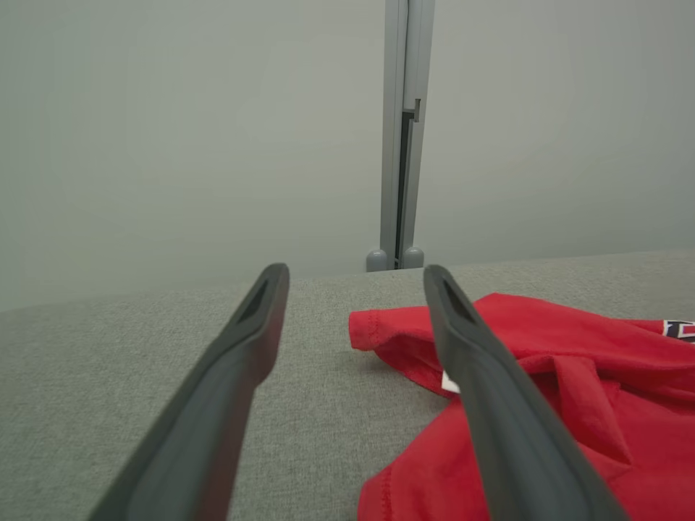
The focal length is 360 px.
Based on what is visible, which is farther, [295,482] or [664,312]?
[664,312]

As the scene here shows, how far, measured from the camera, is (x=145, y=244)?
620 mm

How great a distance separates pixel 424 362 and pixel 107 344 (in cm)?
25.5

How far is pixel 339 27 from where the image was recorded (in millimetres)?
478

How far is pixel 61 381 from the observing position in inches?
10.24

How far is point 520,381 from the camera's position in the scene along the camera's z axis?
6.7 cm

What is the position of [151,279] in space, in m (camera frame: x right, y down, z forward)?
(-0.353, 0.034, 0.655)

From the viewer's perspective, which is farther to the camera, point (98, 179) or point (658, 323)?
point (98, 179)

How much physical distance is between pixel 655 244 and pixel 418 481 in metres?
0.829

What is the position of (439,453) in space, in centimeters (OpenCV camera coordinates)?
(4.9, 10.3, 18.8)

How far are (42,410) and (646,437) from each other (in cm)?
37.7

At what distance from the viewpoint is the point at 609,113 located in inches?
22.08

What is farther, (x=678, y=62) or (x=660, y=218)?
(x=660, y=218)

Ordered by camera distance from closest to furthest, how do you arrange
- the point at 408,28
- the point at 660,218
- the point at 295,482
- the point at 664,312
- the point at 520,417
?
the point at 520,417 → the point at 295,482 → the point at 664,312 → the point at 408,28 → the point at 660,218

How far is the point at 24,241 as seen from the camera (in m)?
0.600

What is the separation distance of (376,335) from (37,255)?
26.34 inches

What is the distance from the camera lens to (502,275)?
0.359 meters

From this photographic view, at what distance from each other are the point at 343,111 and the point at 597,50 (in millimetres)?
411

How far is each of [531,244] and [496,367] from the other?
0.706 meters

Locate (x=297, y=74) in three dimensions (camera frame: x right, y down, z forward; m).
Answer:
(-0.073, -0.270, 0.505)

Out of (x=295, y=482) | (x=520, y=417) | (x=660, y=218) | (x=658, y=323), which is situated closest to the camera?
(x=520, y=417)

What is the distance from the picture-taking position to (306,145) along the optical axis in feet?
1.834

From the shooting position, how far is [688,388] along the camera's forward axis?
0.208 m
